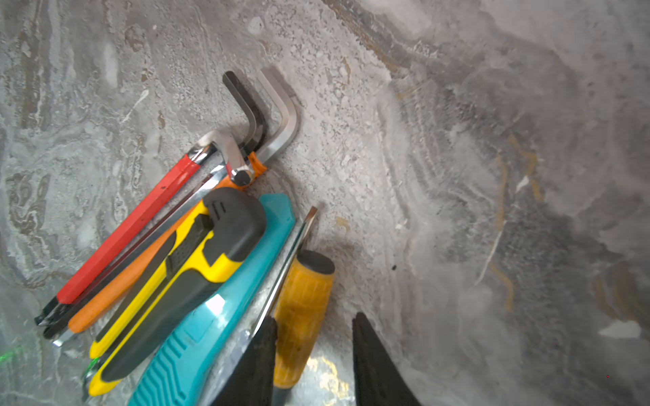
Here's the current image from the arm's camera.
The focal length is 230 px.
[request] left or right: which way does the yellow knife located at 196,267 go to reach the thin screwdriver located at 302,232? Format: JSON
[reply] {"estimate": "right"}
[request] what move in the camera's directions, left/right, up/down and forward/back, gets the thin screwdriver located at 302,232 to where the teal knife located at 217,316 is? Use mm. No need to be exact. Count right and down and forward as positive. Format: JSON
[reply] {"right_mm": -43, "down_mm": 40, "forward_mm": -4}
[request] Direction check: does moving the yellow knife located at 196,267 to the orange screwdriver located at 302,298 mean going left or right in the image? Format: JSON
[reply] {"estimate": "right"}
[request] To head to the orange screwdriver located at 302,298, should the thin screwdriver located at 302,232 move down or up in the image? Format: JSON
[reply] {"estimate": "down"}
